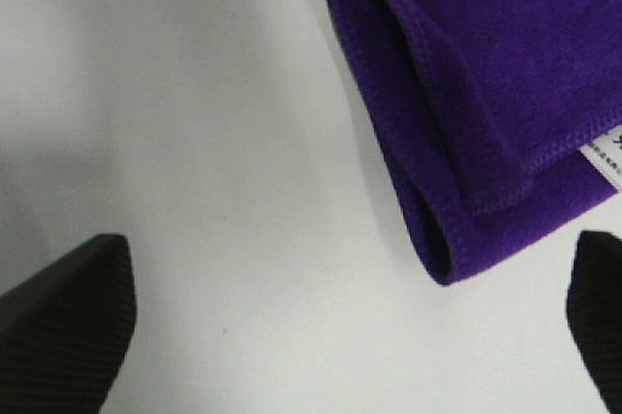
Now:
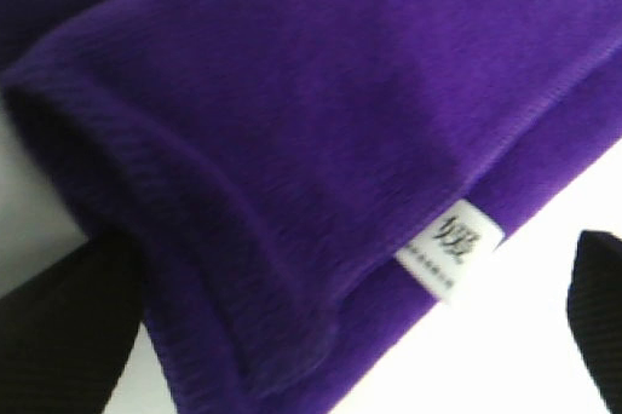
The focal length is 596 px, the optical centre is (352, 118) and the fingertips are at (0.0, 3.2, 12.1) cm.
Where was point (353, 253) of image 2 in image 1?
[549, 140]
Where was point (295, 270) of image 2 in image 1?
[505, 138]
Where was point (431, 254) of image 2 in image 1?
[611, 154]
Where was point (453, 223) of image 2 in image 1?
out of view
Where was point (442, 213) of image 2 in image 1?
out of view
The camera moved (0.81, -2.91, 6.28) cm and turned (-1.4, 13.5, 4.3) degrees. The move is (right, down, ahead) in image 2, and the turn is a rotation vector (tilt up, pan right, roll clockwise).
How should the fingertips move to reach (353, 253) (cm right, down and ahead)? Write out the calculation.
Match in image 1: (549, 140)
Lens distortion: small
With the camera's turn undone = (549, 140) rotated by (1.4, -13.5, -4.3) degrees = (403, 116)
Parallax in y = 116 - 253 = -137 px
Pixels from centre = 116 - 118 = -2 px
Depth = (focal length × move down - pixels from centre × move ahead) / parallax = (596 × (-2.91) - (-2) × 6.28) / (-137) = (-1734.36 - (-12.56)) / (-137) = -1721.8 / (-137) = 12.6 cm
Right of the camera = (x - centre x) × depth / focal length = (353 - 352) × 12.6 / 596 = 0.0 cm
Down from the camera = (y - centre y) × depth / focal length = (253 - 118) × 12.6 / 596 = 2.9 cm
Offset = (right, down, depth) - fingertips = (0.0, 2.9, 12.6) - (0.0, 3.2, 12.1) = (0.0, -0.3, 0.5) cm
Between the fingers? maybe
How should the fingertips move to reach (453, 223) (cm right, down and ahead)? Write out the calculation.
Match in image 1: out of view, so can't triangulate
Estimated depth ≈ 15.0 cm
Right of the camera = (x - centre x) × depth / focal length = (453 - 352) × 15.0 / 596 = 2.5 cm
Down from the camera = (y - centre y) × depth / focal length = (223 - 118) × 15.0 / 596 = 2.6 cm
Offset = (right, down, depth) - fingertips = (2.5, 2.6, 15.0) - (0.0, 3.2, 12.1) = (2.5, -0.6, 2.9) cm
Between the fingers? no
